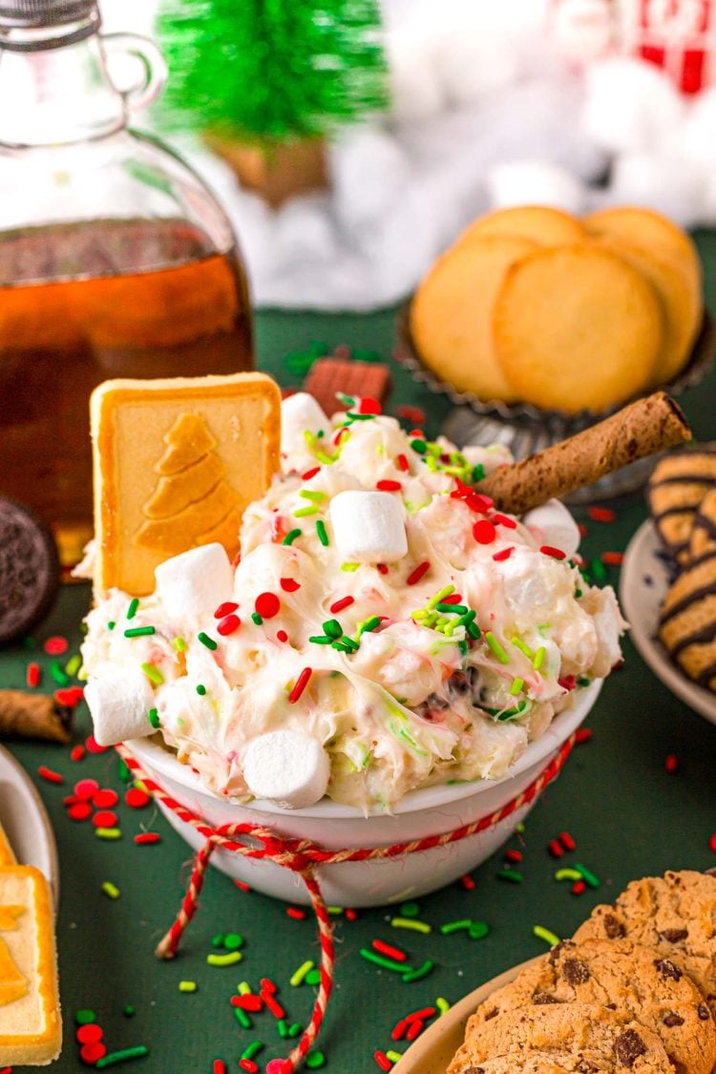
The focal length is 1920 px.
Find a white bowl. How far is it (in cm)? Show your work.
Pixel: (368, 828)
Endpoints: (188, 841), (529, 809)
Size in pixels = √((529 - 188)² + (841 - 809)²) = 342 px
Physical size ≈ 9.3 cm
Depth = focal length · physical size / size in pixels = 1920 · 9.3 / 342 = 52.2 cm
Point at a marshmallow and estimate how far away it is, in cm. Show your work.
Pixel: (286, 768)
Endpoints: (243, 756), (327, 780)
Size in pixels = √((327 - 243)² + (780 - 756)²) = 87 px
Physical size ≈ 2.2 cm
Depth = focal length · physical size / size in pixels = 1920 · 2.2 / 87 = 48.6 cm
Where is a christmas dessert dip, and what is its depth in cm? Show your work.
Pixel: (353, 623)
Endpoints: (87, 675), (606, 589)
Size in pixels = √((606 - 87)² + (675 - 589)²) = 526 px
Physical size ≈ 14.2 cm
Depth = focal length · physical size / size in pixels = 1920 · 14.2 / 526 = 51.8 cm
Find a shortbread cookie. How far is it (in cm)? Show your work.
Pixel: (176, 467)
Endpoints: (94, 585), (251, 372)
Size in pixels = √((251 - 94)² + (585 - 372)²) = 265 px
Physical size ≈ 7.7 cm
Depth = focal length · physical size / size in pixels = 1920 · 7.7 / 265 = 55.8 cm
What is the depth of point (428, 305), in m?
0.75
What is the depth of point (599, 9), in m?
0.97
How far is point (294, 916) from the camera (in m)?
0.56
